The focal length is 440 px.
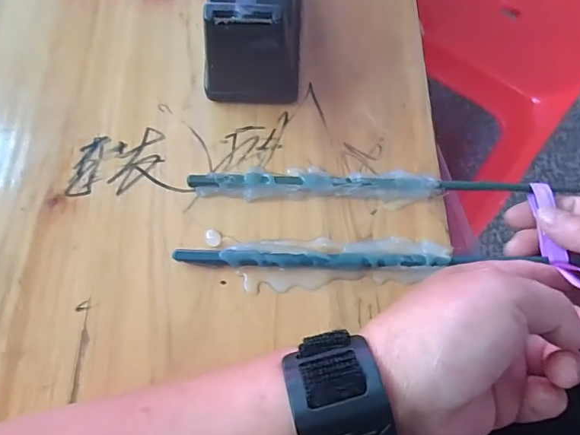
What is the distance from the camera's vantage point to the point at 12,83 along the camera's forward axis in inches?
11.71

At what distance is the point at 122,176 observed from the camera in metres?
0.276

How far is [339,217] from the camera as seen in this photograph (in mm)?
265

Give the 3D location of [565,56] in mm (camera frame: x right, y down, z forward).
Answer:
(418, -244, 653)

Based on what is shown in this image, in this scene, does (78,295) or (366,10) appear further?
(366,10)

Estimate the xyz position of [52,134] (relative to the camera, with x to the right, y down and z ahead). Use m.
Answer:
(-0.151, -0.053, 0.285)

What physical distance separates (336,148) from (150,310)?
0.147 metres

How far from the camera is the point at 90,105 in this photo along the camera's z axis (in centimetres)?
29.5

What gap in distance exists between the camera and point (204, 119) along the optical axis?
29.0cm

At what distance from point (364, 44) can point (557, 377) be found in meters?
0.237

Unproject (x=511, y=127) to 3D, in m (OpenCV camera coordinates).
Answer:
(0.339, -0.138, 0.662)

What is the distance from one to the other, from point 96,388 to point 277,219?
12.9 centimetres

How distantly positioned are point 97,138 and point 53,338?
0.401ft

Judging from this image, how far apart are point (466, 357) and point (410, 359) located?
0.020 metres

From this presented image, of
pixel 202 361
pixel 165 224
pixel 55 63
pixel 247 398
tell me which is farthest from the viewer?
pixel 55 63

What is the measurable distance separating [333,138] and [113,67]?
15.9 cm

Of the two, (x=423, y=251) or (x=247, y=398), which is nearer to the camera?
(x=247, y=398)

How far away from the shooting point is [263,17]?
23.8cm

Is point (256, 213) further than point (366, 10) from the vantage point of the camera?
No

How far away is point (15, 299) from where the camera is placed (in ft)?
0.811

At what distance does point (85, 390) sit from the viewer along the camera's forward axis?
230 mm

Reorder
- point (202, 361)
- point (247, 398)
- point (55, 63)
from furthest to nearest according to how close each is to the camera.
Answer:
point (55, 63), point (202, 361), point (247, 398)

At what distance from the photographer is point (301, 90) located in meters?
0.299
